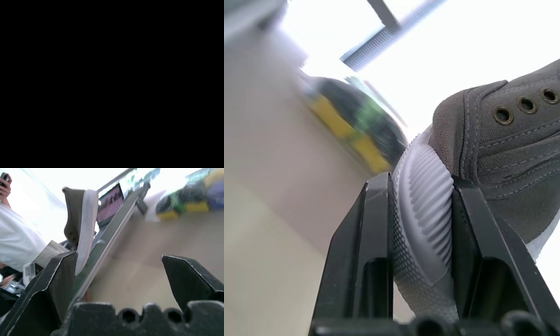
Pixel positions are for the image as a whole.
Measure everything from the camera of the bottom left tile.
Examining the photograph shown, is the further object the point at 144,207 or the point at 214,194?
the point at 144,207

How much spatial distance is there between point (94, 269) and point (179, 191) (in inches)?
12.36

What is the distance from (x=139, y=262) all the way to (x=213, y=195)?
0.783ft

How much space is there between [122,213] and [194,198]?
23.8 centimetres

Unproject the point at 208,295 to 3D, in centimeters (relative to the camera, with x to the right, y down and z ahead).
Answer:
(4.3, 1.9, 6.0)

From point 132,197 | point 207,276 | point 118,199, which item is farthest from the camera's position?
point 118,199

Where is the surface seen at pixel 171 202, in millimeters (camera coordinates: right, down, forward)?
(175, -140, 397)

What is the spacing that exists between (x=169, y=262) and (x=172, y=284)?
0.57 inches

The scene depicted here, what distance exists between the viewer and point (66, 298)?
0.074 metres

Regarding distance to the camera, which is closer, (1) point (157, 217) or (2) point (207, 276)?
(2) point (207, 276)

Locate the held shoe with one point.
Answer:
(82, 220)

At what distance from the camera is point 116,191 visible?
0.913 meters

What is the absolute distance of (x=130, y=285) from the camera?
14.97 inches

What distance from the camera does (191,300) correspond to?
0.232 ft

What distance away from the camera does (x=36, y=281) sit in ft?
0.200

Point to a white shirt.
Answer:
(17, 240)

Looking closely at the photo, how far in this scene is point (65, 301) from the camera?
72 mm

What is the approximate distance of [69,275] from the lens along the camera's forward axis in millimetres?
82

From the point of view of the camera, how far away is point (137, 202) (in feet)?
1.803
